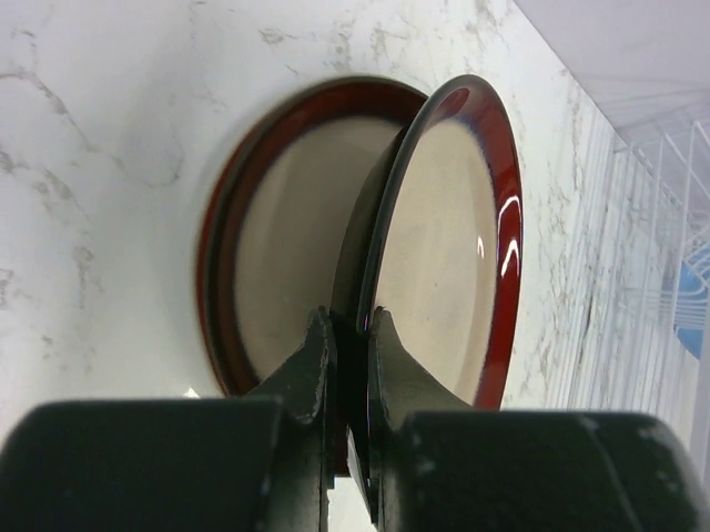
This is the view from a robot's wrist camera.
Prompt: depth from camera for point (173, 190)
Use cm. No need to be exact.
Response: 20

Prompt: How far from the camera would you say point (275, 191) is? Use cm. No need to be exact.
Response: 22

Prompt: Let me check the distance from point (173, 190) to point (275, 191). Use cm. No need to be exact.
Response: 5

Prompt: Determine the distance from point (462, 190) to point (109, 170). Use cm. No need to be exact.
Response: 16

